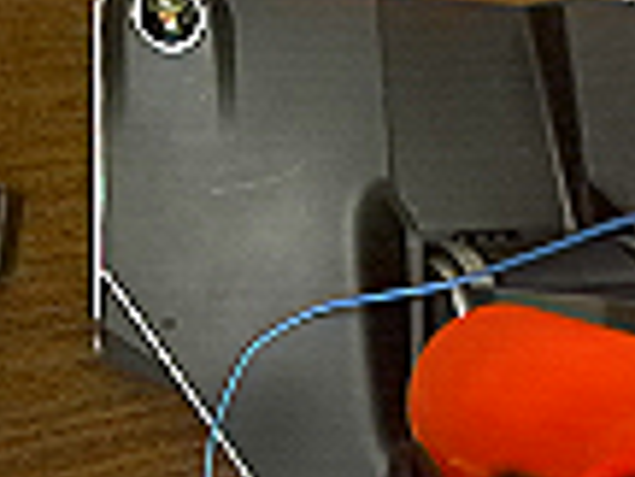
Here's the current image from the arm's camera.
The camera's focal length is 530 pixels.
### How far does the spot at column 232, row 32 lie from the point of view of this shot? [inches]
17.0 in

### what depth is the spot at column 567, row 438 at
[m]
0.097 m

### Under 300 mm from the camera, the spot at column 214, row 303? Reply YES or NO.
NO

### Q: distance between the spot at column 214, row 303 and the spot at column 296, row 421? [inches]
4.1 in

